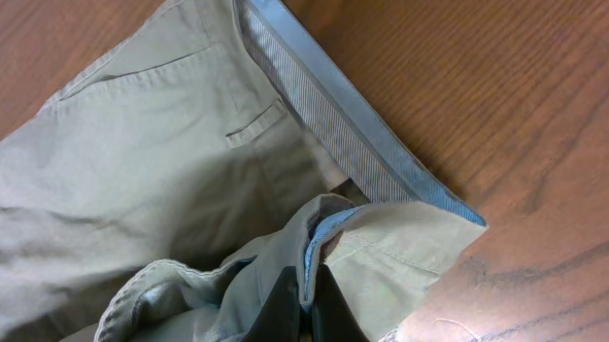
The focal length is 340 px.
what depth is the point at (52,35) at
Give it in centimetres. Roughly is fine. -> Depth: 29 centimetres.
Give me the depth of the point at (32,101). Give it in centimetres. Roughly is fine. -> 29 centimetres, roughly.
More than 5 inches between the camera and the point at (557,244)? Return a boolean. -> True
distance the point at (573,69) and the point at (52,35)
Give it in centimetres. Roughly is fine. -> ~39 centimetres
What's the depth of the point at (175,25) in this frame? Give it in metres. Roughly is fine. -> Its depth is about 0.25 metres.
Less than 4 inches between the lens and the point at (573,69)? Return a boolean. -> False
